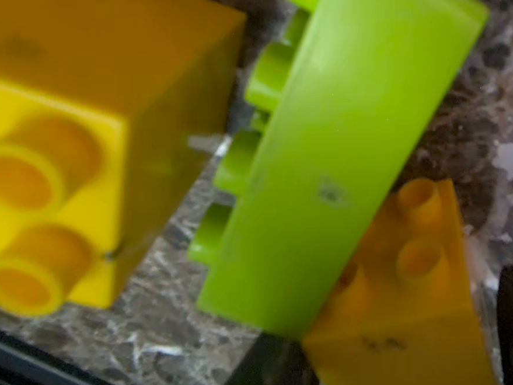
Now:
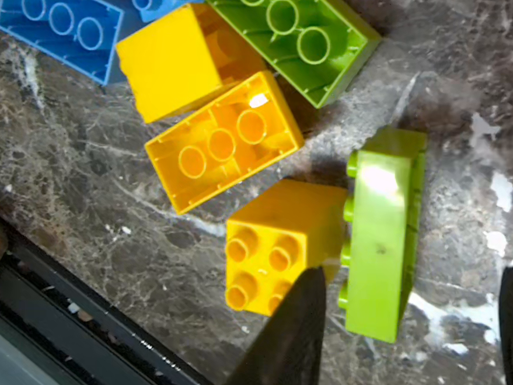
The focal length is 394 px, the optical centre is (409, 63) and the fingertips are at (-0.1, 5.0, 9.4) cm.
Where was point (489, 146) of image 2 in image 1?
out of view
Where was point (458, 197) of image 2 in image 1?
[473, 76]
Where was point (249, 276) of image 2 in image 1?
out of view
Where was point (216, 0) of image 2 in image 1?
out of view
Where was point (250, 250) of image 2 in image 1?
out of view
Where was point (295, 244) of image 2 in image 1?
[87, 142]
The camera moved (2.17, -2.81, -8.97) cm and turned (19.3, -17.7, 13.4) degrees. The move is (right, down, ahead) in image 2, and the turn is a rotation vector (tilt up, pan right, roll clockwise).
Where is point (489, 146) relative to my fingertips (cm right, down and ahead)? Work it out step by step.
Same point in image 1: out of view, so can't triangulate
Depth ≈ 15.7 cm
Right of the camera ≈ 3.2 cm
Down from the camera ≈ 3.1 cm
From the fingertips = (right, down, depth) − fingertips = (3.2, 3.1, 15.7) − (-0.1, 5.0, 9.4) = (3.3, -1.9, 6.3) cm
If I closed now, would that point be between the fingertips? no
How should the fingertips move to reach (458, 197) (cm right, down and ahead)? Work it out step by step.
Same point in image 1: (473, 76)
Lens distortion: small
Without the rotation = (473, 76) rotated by (-19.3, 17.7, -13.4) degrees = (638, 190)
Parallax in x = 638 − 458 = 180 px
Pixels from centre = 638 − 409 = 229 px
Depth = (focal length × move right − pixels from centre × move ahead) ÷ parallax = (394 × 2.17 − 229 × (-8.97)) ÷ 180 = (854.98 − (-2054.13)) ÷ 180 = 2909.11 ÷ 180 = 16.2 cm
Right of the camera ≈ 2.0 cm
Down from the camera ≈ 5.1 cm
From the fingertips = (right, down, depth) − fingertips = (2.0, 5.1, 16.2) − (-0.1, 5.0, 9.4) = (2.1, 0.1, 6.8) cm
If I closed now, would that point be between the fingertips? no
